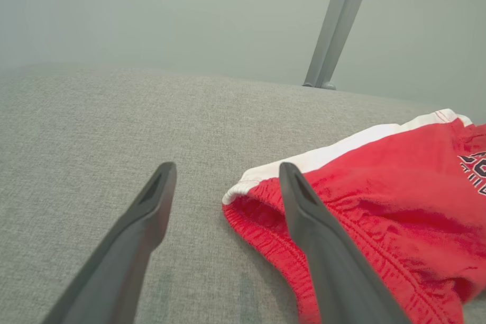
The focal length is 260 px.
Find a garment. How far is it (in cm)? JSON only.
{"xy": [442, 204], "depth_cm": 14.7}
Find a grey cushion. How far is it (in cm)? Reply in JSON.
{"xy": [19, 169], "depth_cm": 20.5}
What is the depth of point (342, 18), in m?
0.572
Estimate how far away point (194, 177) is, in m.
0.209
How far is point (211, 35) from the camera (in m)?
0.618
